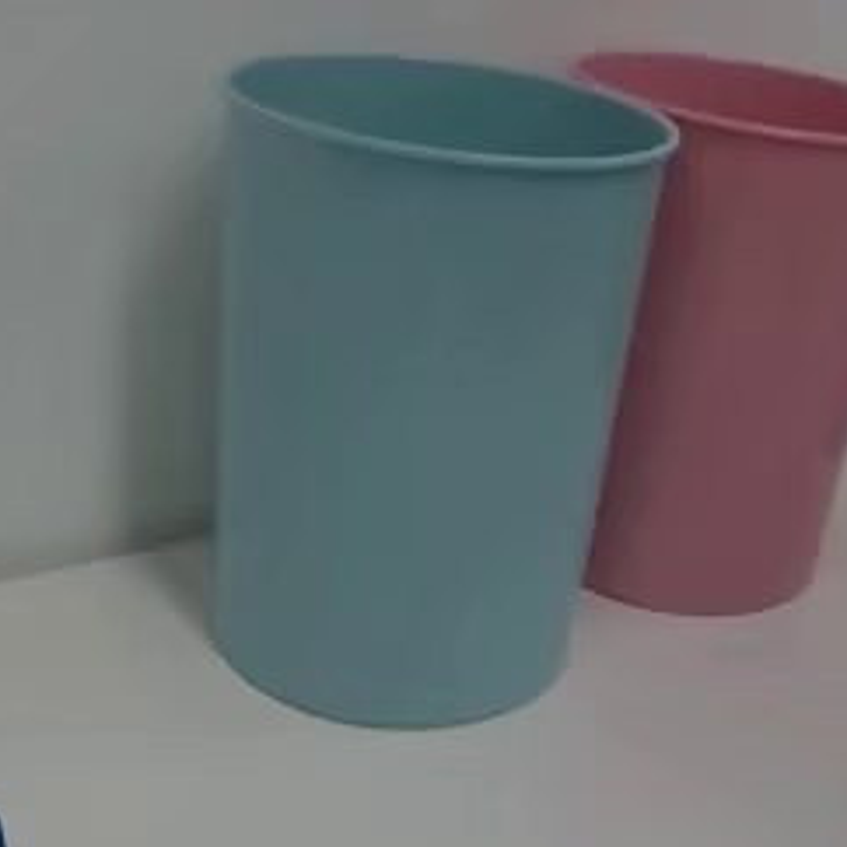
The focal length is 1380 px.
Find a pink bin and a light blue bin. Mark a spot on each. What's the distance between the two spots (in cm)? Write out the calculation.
Pink bin: at (775, 253), depth ≈ 53.2 cm
Light blue bin: at (425, 330), depth ≈ 42.5 cm
Gap in the image plane ≈ 13.3 cm
Depth gap = 53.2 - 42.5 = 10.7 cm
Straight-line distance = √(gap in the image plane² + depth gap²) = √(13.3² + 10.7²) = 17.1 cm
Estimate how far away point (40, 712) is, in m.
0.462
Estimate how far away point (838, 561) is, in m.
0.667
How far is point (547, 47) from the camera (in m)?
0.615
